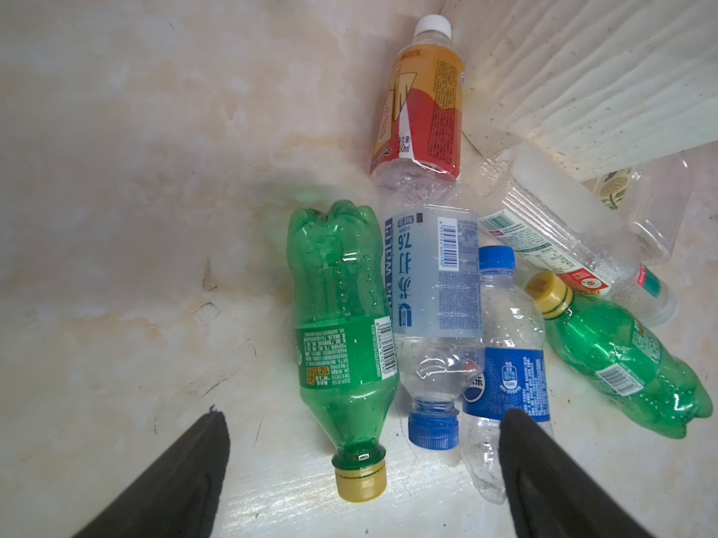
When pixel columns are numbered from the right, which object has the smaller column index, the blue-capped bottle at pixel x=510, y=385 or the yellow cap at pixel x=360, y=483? the blue-capped bottle
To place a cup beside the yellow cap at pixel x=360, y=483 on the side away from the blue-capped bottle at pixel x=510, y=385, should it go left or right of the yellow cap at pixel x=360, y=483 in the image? left
